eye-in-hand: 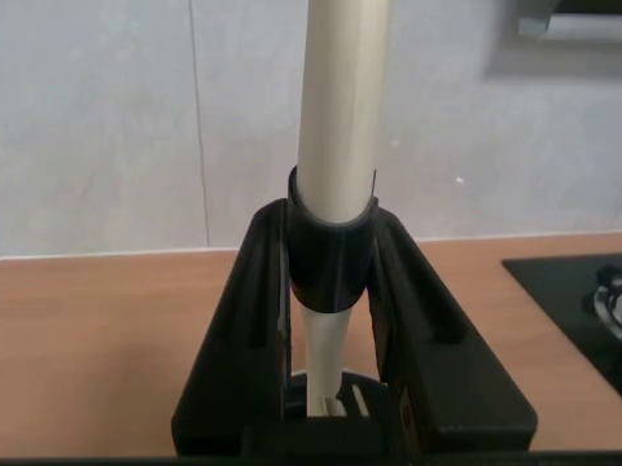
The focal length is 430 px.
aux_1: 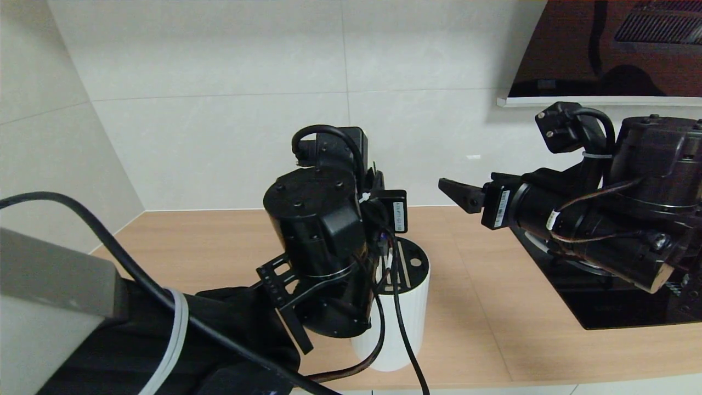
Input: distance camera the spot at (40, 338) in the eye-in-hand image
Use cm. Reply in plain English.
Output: Maybe 51.5 centimeters.
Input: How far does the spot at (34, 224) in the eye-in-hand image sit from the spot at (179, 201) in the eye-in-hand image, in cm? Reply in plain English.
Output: Just about 23.7 centimeters.
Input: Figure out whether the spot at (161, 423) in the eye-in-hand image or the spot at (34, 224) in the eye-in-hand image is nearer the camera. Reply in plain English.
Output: The spot at (161, 423) in the eye-in-hand image, I think.
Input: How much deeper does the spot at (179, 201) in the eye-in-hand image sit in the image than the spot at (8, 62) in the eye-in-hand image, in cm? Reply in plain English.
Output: 16.0 centimeters farther.
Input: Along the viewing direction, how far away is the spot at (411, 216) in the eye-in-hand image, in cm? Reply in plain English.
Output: Its depth is about 79.8 centimeters.
